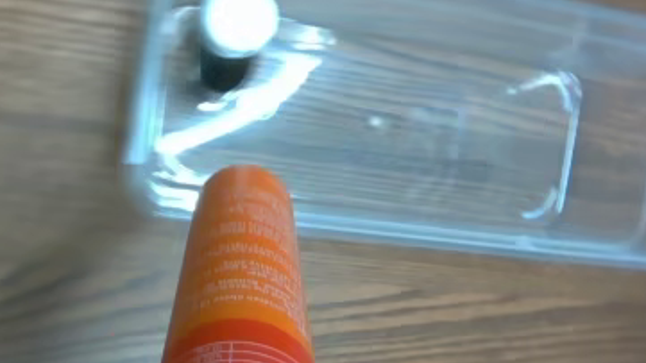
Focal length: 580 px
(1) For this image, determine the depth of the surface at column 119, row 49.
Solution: roughly 0.339 metres
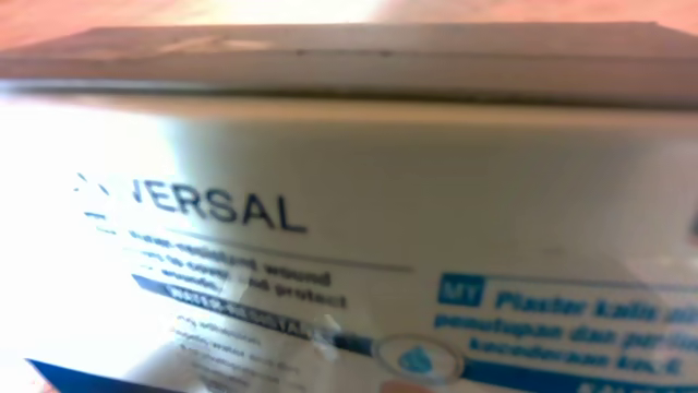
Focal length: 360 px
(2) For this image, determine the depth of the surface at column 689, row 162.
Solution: roughly 0.026 metres
